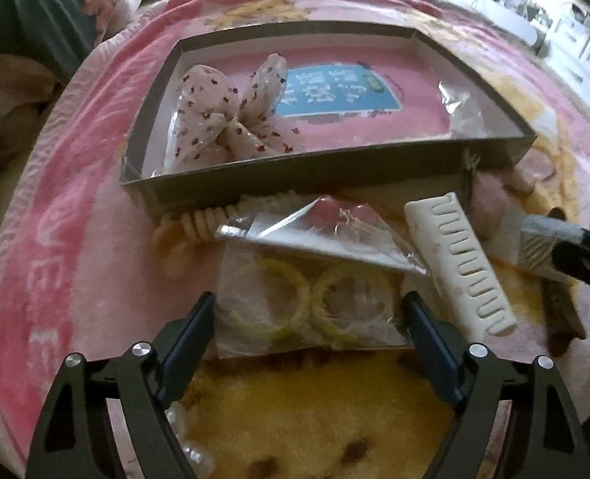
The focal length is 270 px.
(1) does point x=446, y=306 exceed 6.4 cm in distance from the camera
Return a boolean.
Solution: true
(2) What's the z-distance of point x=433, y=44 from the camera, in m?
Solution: 0.225 m
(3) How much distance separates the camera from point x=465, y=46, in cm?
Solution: 32.3 cm
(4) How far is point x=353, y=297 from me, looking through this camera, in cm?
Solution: 11.0 cm
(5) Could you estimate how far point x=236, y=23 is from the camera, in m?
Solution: 0.310 m
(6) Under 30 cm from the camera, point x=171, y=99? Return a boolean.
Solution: true
